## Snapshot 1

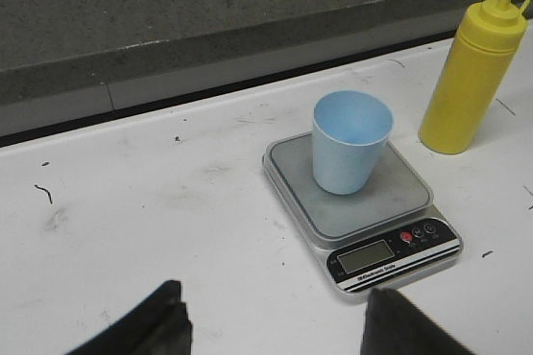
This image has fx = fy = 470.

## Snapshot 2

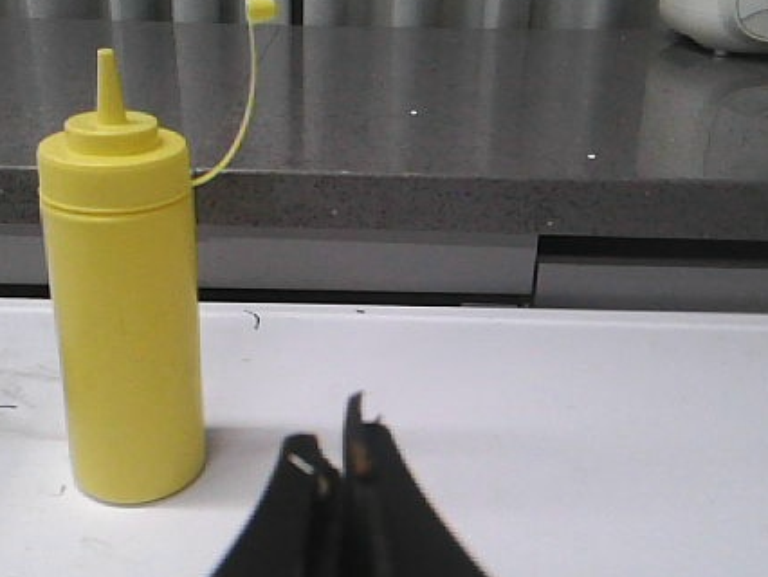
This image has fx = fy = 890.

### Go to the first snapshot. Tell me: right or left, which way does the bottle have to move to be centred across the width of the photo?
left

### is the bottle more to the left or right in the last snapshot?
left

